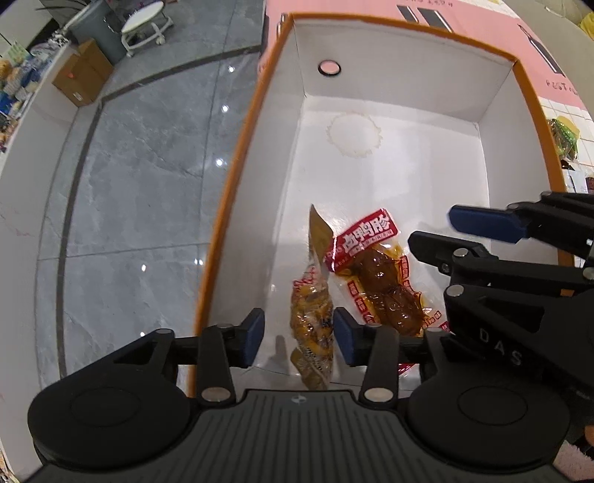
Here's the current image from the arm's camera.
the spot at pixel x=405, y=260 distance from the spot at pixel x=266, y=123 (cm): 15.3
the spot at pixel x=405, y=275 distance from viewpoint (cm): 21.7
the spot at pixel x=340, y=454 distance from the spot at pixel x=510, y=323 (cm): 6.2
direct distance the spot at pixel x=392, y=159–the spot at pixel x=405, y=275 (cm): 11.6
